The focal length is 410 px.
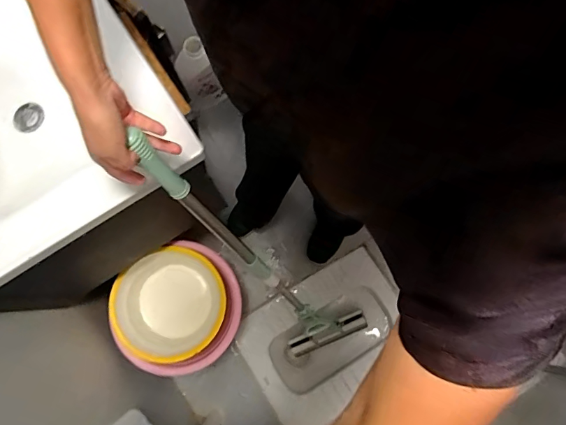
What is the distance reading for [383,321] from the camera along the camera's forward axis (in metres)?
1.388

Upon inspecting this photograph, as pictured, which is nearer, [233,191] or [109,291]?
[109,291]

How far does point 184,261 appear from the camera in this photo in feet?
3.853

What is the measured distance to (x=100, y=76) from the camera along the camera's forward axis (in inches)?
17.09

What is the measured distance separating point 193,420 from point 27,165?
92.0cm

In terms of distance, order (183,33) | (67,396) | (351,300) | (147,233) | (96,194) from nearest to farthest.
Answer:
(96,194) → (147,233) → (67,396) → (183,33) → (351,300)

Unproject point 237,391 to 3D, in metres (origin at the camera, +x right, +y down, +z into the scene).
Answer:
(-0.147, 0.582, 1.348)

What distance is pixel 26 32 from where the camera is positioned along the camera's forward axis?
0.783 m

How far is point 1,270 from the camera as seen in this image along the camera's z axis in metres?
0.592

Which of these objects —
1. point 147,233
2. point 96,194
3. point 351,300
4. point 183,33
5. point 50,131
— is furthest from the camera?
point 351,300

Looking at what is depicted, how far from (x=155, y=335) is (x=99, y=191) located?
59.4 cm

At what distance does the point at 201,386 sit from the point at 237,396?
12.2cm

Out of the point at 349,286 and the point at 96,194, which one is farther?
the point at 349,286

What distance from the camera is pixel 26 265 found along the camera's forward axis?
24.14 inches

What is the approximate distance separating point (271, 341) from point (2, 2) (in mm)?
1160

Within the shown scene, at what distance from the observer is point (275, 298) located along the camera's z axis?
1.443 meters

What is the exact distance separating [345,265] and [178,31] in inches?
36.31

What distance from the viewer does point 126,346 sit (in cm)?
107.6

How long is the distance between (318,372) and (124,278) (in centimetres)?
71.5

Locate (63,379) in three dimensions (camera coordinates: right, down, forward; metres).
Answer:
(-0.560, 0.426, 1.057)

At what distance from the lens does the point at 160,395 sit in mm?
1257

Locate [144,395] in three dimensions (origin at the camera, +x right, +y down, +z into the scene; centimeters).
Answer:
(-40.8, 53.9, 121.6)

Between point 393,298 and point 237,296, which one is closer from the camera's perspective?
point 237,296
